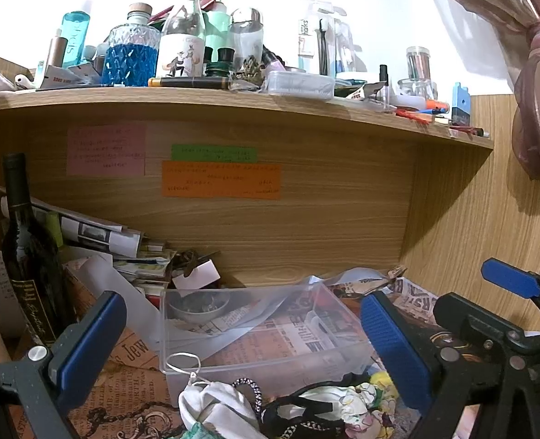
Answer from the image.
In this picture, how far from the camera is point (327,408)?
(1) 14 centimetres
(2) 24 centimetres
(3) 42 centimetres
Answer:
2
Estimate the distance from the camera to point (317,73).
(1) 10 centimetres
(2) 21 centimetres
(3) 43 centimetres
(4) 5 centimetres
Answer:
3
Report the point-to-point distance between point (199,230) and point (166,148).
(1) 25 centimetres
(2) 15 centimetres
Answer:
2
Give the depth of point (166,148) relative to the camera.
(1) 128 centimetres
(2) 25 centimetres
(3) 43 centimetres
(4) 74 centimetres
Answer:
3
